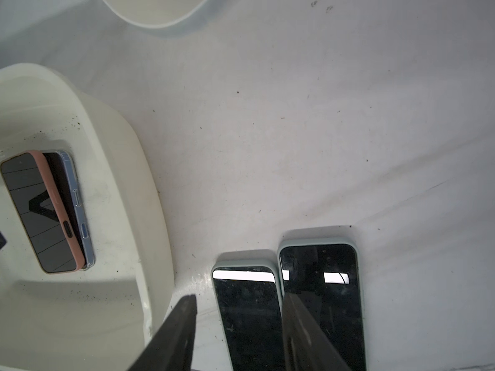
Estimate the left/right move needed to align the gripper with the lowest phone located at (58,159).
22.3 cm left
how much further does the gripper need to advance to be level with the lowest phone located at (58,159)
17.8 cm
